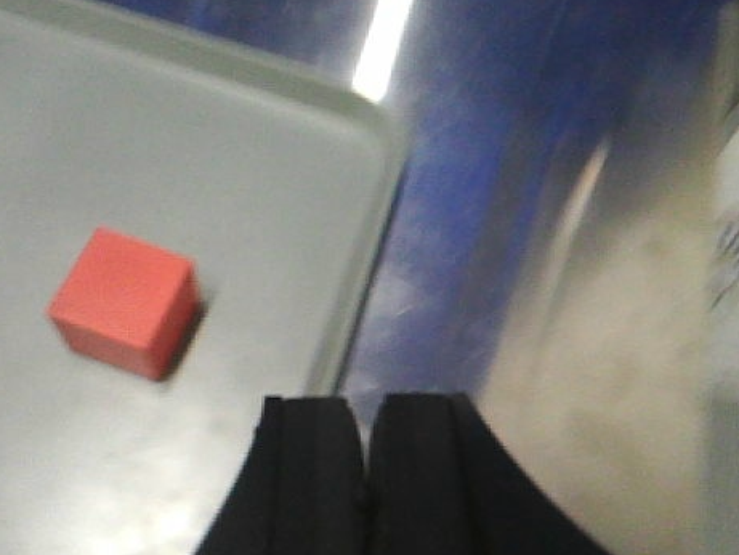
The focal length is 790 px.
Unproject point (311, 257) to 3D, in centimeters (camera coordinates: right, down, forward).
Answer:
(-2.3, -0.8, 32.2)

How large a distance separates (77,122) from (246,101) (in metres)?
0.07

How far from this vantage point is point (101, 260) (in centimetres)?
26.9

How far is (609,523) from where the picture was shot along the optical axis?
0.952 ft

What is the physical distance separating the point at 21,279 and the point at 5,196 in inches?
1.53

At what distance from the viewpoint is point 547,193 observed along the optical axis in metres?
0.36

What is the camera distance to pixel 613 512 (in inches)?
11.52

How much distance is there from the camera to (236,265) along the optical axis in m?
0.32

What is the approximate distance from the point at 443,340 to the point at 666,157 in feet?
0.49

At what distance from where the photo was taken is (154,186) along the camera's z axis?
1.072 ft

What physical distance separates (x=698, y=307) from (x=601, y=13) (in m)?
0.17

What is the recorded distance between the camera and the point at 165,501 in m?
0.27

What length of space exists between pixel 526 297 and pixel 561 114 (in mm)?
104

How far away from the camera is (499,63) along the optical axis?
393 mm

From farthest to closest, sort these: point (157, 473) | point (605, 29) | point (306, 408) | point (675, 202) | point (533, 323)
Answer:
point (605, 29) > point (675, 202) > point (533, 323) > point (157, 473) > point (306, 408)

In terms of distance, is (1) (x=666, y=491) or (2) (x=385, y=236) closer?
(1) (x=666, y=491)

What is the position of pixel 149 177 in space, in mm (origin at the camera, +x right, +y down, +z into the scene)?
(-91, -42, 328)

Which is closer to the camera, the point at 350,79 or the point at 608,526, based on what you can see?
the point at 608,526

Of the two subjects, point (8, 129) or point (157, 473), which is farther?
point (8, 129)

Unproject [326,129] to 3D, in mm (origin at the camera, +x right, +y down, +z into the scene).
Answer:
(-19, -66, 352)

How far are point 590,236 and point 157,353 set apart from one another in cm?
19.1

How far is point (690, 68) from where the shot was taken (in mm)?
406

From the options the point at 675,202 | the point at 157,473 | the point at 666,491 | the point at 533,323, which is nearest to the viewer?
the point at 157,473
